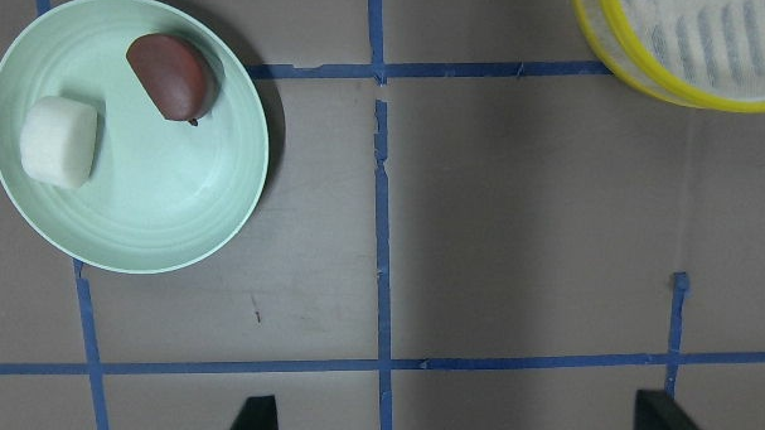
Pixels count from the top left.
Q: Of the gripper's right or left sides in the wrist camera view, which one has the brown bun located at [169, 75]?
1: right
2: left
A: 2
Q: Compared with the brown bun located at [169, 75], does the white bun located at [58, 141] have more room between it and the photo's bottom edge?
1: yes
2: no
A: 2
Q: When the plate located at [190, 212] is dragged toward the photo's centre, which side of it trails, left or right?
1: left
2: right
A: 1
